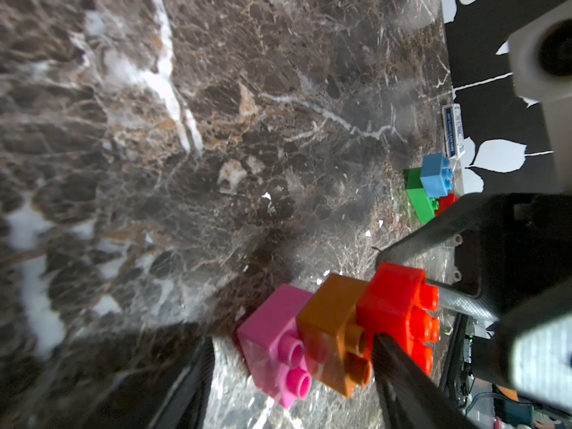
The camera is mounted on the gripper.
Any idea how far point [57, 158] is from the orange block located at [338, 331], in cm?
10.3 centimeters
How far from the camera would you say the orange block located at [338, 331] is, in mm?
89 millimeters
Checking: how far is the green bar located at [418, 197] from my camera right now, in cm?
28.1 centimeters
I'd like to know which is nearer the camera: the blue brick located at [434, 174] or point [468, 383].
the blue brick located at [434, 174]
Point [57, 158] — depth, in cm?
7.0 centimeters
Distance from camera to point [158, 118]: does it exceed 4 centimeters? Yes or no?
yes
